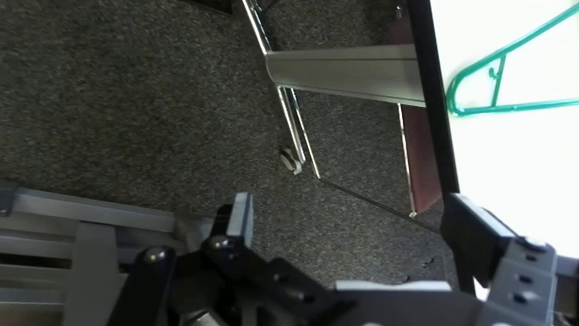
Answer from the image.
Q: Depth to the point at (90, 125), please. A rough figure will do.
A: 84 cm
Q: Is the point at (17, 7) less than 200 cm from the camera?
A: Yes
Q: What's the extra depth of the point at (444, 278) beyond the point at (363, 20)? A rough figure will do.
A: 58 cm
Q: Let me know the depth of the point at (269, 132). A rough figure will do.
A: 107 cm
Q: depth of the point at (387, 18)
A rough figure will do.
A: 116 cm
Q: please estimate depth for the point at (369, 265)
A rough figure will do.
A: 143 cm
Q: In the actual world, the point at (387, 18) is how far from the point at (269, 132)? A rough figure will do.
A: 54 cm
